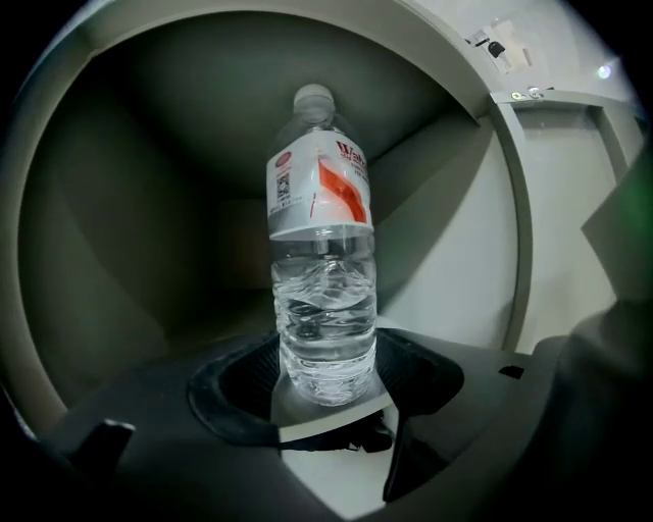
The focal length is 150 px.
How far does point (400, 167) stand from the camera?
0.544ft

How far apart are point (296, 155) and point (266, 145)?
140mm

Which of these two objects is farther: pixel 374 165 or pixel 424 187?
pixel 374 165

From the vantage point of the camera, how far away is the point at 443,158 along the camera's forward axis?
11.2 cm

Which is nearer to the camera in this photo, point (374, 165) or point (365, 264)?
point (365, 264)

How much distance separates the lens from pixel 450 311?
0.391 ft

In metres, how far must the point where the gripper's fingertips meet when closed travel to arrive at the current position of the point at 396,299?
0.113

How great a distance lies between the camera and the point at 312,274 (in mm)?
72

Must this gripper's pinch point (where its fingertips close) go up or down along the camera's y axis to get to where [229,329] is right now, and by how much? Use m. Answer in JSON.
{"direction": "down", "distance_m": 0.044}

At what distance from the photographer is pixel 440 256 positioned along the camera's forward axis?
0.131 meters

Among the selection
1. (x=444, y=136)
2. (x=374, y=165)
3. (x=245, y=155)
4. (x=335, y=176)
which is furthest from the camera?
(x=374, y=165)

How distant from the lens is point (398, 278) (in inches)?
7.26

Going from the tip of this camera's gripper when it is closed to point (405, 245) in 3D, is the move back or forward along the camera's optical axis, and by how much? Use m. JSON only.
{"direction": "forward", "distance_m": 0.062}

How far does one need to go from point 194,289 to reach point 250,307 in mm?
112

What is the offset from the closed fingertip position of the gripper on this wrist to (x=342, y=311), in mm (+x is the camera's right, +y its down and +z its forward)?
(-1, -28, -38)

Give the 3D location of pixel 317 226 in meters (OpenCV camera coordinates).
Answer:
(-0.004, -0.015, 0.068)

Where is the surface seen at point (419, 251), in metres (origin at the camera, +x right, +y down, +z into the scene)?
(0.102, -0.009, 0.154)

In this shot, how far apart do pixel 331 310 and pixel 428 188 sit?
0.157 metres

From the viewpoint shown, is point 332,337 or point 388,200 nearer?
point 332,337

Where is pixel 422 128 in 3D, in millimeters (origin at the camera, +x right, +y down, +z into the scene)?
(106, -144, 122)

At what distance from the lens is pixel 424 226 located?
0.477 ft

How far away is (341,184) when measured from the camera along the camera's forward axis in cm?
6.8

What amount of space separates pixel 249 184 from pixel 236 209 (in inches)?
4.80

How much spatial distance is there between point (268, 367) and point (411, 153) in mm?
237

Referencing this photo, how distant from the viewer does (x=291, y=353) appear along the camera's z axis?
80 mm

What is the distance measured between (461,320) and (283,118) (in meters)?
0.255

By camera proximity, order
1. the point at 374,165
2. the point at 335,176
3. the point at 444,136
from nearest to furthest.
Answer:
the point at 335,176
the point at 444,136
the point at 374,165
